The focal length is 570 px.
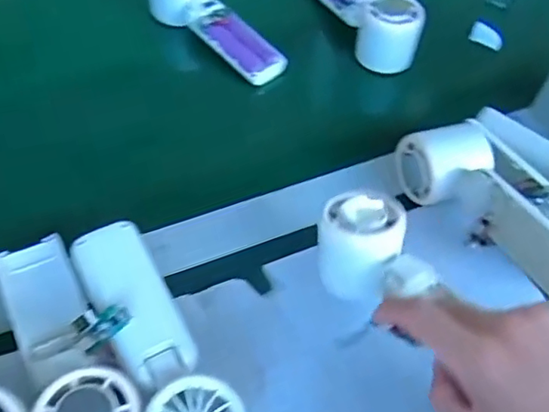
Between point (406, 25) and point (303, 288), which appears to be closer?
point (303, 288)

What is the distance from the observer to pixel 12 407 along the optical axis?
0.295 m

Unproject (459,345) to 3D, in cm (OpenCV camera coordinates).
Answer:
(9.1, 6.9, 27.6)

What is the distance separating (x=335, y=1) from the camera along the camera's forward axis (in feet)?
1.913

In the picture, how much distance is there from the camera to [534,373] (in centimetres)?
26.5

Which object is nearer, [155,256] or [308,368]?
[308,368]

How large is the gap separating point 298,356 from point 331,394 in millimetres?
32

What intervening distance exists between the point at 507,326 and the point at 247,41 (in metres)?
0.367

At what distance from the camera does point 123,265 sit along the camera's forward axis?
0.357m

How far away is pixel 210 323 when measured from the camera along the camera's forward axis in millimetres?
381

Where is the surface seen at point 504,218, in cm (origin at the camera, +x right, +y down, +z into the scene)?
(16.4, 0.9, 40.4)

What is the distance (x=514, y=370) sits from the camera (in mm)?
266

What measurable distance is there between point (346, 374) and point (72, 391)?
6.68 inches

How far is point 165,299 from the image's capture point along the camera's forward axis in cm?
35.2

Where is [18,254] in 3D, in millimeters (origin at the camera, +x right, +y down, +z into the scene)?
(-170, 32, 374)

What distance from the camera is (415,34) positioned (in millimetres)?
533

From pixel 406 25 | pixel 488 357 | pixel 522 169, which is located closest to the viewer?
pixel 488 357

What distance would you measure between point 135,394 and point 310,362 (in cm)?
11.9

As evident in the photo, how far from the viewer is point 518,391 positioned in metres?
0.264

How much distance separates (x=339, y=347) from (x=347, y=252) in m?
0.066

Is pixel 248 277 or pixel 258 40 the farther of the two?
pixel 258 40

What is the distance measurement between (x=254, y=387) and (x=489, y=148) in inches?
9.85

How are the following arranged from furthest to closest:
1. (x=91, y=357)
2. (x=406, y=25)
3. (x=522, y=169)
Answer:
(x=406, y=25), (x=522, y=169), (x=91, y=357)
